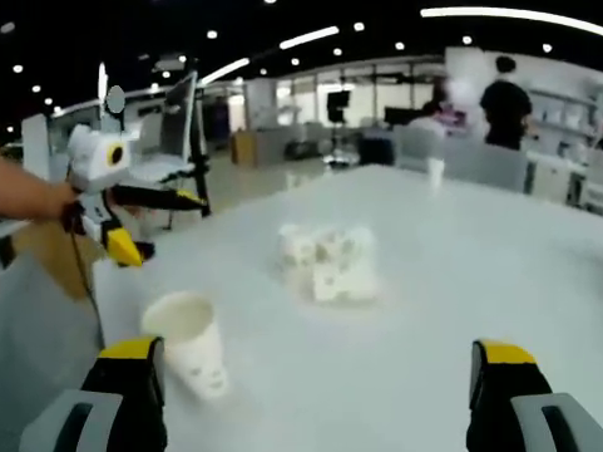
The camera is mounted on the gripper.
What's the camera's distance to the table at x=503, y=259?
A: 615 millimetres
B: 395 millimetres
B
What's the camera's distance to the spot at x=312, y=430?
A: 112 millimetres
B: 185 millimetres
C: 306 millimetres
D: 507 millimetres
B
What's the camera's distance to the spot at x=431, y=397?
A: 316 millimetres
B: 196 millimetres
B
What's the camera's distance to the spot at x=238, y=314?
A: 124 millimetres
B: 343 millimetres
C: 174 millimetres
D: 245 millimetres
B
